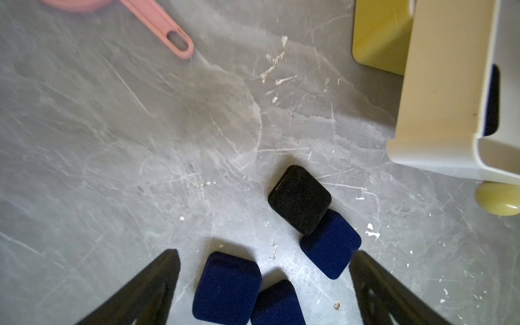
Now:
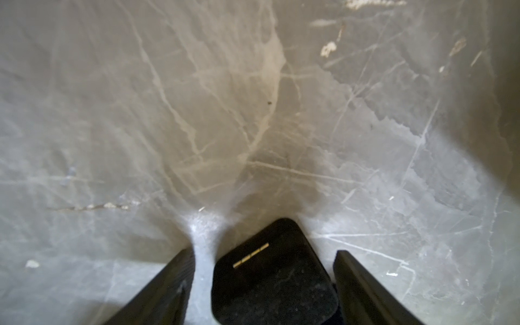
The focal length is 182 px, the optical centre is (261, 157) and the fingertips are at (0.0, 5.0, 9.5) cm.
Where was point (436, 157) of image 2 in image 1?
[346, 125]
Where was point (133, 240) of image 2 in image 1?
[219, 199]
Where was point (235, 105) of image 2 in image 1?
[247, 129]
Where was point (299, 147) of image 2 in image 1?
[277, 138]
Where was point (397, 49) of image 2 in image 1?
[302, 90]
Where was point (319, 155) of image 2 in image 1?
[287, 139]
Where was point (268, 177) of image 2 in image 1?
[268, 155]
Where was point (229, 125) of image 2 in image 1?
[246, 137]
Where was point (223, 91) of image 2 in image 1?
[241, 126]
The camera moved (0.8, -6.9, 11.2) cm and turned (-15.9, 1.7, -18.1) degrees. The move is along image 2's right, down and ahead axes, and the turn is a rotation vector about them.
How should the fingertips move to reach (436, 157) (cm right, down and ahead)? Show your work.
In image 1: (346, 125)
Lens distortion: small
Without the rotation = (346, 125) rotated by (15.9, -1.7, 18.1) degrees = (359, 101)
Parallax in x = 359 - 436 = -77 px
Pixels from centre = 359 - 261 = 98 px
Depth = (focal length * move right - pixels from centre * move ahead) / parallax = (182 * 0.8 - 98 * 11.2) / (-77) = (145.6 - 1097.6) / (-77) = -952 / (-77) = 12.4 cm
Right of the camera = (x - centre x) * depth / focal length = (436 - 261) * 12.4 / 182 = 11.9 cm
Down from the camera = (y - centre y) * depth / focal length = (157 - 157) * 12.4 / 182 = 0.0 cm
From the fingertips = (right, down, depth) - fingertips = (11.9, 0.0, 12.4) - (0.0, 5.0, 9.5) = (11.9, -5.0, 2.9) cm
Is that point where the fingertips would close? no
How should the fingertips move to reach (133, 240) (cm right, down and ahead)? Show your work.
In image 1: (219, 199)
Lens distortion: small
Without the rotation = (219, 199) rotated by (15.9, -1.7, 18.1) degrees = (211, 133)
Parallax in y = 133 - 240 = -107 px
Pixels from centre = 133 - 157 = -24 px
Depth = (focal length * move down - pixels from centre * move ahead) / parallax = (182 * (-6.9) - (-24) * 11.2) / (-107) = (-1255.8 - (-268.8)) / (-107) = -987 / (-107) = 9.2 cm
Right of the camera: about -6.5 cm
Down from the camera: about 4.0 cm
From the fingertips = (right, down, depth) - fingertips = (-6.5, 4.0, 9.2) - (0.0, 5.0, 9.5) = (-6.5, -1.0, -0.3) cm
Is that point where the fingertips would close? no
